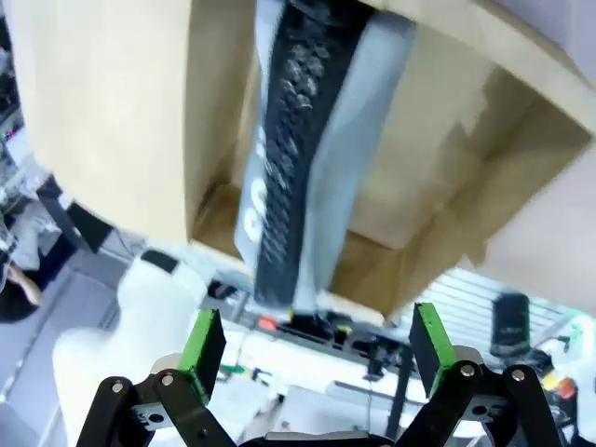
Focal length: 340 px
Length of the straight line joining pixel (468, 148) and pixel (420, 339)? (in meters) 0.151
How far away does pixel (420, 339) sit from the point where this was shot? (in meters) 0.129
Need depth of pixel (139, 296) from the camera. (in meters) 0.390
